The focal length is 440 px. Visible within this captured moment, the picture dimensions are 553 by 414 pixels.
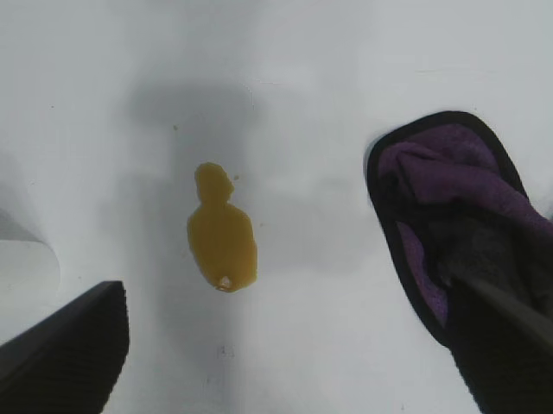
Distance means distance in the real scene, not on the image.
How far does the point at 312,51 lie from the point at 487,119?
0.12 metres

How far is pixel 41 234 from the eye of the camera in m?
0.33

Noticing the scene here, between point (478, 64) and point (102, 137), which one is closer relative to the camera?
point (478, 64)

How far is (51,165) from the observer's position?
334 millimetres

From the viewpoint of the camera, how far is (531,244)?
0.23 m

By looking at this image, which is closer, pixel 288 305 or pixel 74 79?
pixel 288 305

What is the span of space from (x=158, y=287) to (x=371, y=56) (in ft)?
0.67

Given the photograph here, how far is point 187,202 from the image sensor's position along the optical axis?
0.30 meters

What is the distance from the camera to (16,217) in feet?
1.10

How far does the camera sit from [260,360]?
274 millimetres

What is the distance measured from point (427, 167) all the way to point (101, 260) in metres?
0.23

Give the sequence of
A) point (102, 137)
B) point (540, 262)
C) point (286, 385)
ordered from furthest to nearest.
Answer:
1. point (102, 137)
2. point (286, 385)
3. point (540, 262)

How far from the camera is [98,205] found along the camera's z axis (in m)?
0.32

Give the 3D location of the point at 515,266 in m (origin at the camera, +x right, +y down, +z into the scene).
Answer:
(0.120, 0.035, 0.227)

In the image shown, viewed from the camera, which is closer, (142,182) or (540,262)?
(540,262)

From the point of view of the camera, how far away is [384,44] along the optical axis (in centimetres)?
27.8

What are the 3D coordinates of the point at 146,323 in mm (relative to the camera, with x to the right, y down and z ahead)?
(-89, 84, 299)

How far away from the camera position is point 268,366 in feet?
0.89

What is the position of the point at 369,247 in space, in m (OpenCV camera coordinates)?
(0.054, 0.030, 0.265)

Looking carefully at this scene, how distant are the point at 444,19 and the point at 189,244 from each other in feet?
0.70

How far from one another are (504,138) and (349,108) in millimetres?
90

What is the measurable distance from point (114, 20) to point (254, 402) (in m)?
0.29

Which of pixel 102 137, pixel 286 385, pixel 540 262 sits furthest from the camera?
pixel 102 137
